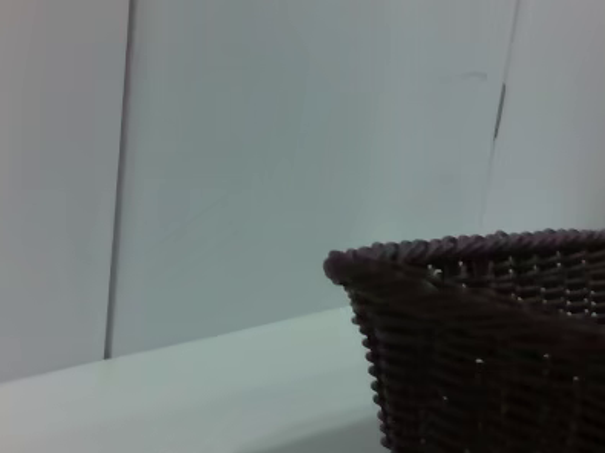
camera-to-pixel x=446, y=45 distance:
69.0 centimetres
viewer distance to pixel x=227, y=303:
60.6 centimetres
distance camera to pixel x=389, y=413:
39.3 centimetres
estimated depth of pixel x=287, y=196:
61.4 centimetres
